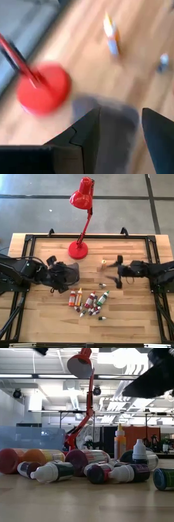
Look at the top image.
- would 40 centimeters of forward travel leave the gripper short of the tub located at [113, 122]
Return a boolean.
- False
